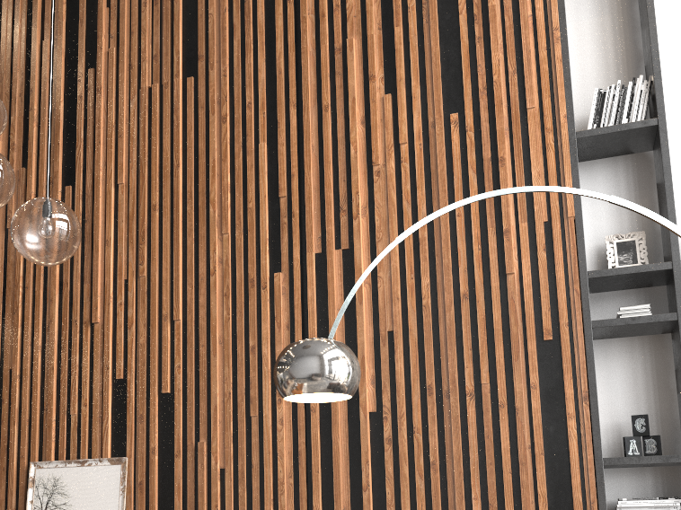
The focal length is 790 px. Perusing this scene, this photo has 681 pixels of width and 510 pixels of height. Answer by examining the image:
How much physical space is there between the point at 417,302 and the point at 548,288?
2.33 feet

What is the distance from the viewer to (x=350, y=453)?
434 cm

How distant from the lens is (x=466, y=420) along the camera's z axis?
4219 millimetres

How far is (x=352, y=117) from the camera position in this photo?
16.2ft

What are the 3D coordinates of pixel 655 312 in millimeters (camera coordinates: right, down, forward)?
(1790, 332, 4586)

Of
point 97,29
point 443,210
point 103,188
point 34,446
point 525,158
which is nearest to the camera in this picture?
point 443,210

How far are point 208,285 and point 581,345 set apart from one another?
2237 mm

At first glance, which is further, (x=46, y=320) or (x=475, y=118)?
(x=46, y=320)

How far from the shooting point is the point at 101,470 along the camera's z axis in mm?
4708

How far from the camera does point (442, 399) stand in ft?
14.1

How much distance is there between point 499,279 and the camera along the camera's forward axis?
4393mm

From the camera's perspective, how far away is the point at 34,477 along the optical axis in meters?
4.83

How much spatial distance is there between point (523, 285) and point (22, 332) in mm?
3293

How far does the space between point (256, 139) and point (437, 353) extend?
182 cm

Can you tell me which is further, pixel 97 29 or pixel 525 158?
pixel 97 29

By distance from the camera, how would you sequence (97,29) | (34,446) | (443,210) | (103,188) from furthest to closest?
(97,29) → (103,188) → (34,446) → (443,210)

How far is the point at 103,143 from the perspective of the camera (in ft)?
17.9

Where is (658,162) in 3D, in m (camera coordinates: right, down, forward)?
(1.77, -0.50, 4.63)

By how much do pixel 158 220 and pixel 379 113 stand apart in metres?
1.55

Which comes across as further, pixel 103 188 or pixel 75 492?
pixel 103 188

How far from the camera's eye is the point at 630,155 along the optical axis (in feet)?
16.1

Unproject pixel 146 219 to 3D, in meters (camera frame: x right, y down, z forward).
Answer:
(-1.26, -0.23, 5.19)

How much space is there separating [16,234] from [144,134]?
2.79 meters
